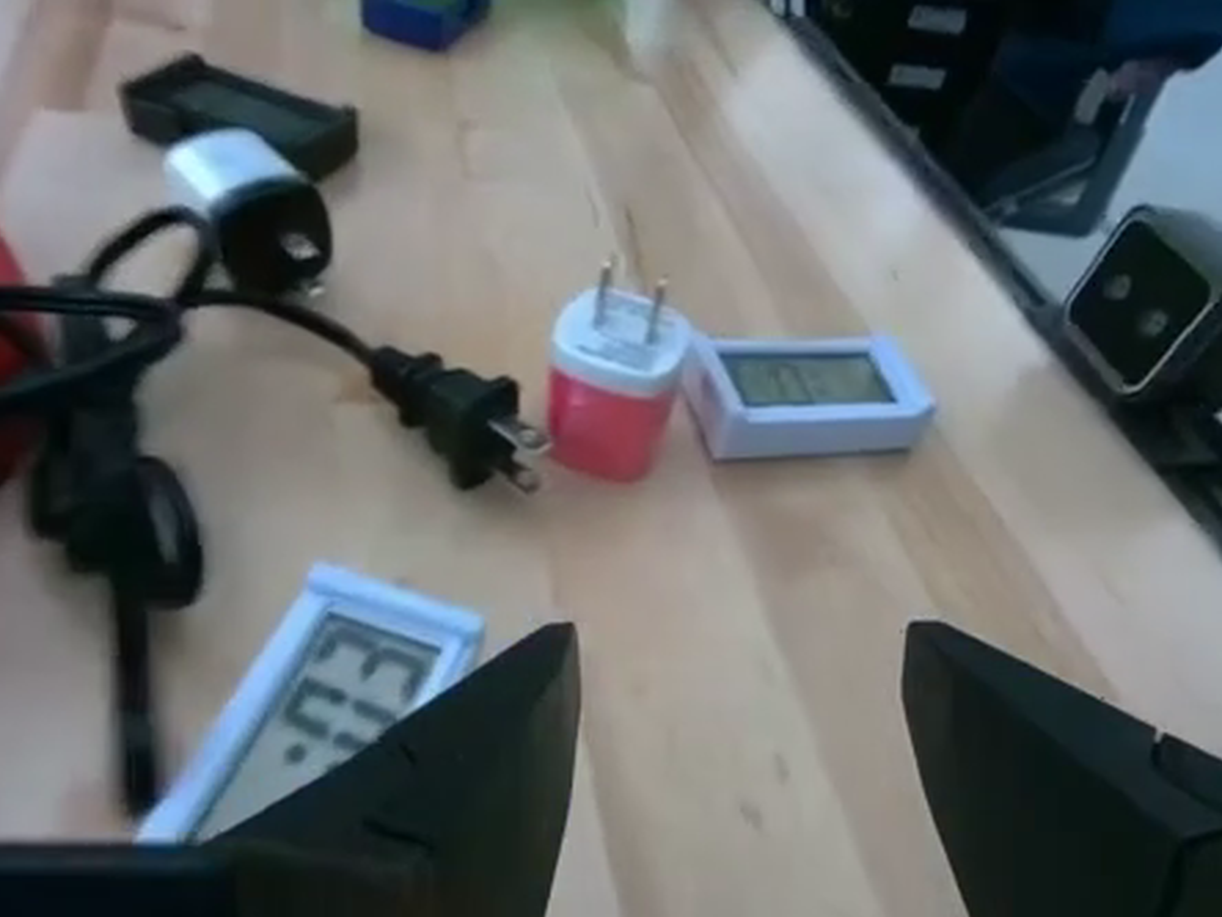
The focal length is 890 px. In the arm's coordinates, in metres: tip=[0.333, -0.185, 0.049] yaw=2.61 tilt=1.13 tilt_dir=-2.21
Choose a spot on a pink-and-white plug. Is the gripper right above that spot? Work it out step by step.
Pink-and-white plug: at (615, 389)
Where the gripper would land: (646, 857)
Error right in the picture ≈ -0.014 m
Error up in the picture ≈ 0.091 m
Picture right, in the arm's axes = (cos(yaw), sin(yaw)) = (cos(2.61), sin(2.61)) = (-0.862, 0.507)
Picture up, in the arm's axes = (-sin(yaw), cos(yaw)) = (-0.507, -0.862)
Move = error right × picture right + error up × picture up = -0.014 × (-0.862, 0.507) + 0.091 × (-0.507, -0.862) = (-0.034, -0.086) m
Goal = tip + move = (0.333, -0.185) + (-0.034, -0.086) = (0.299, -0.271) m
Length of the move = √((-0.034)² + (-0.086)²) = 0.092 m
Lined up (within 0.02 m)? 0.092 ≥ 0.02, so no
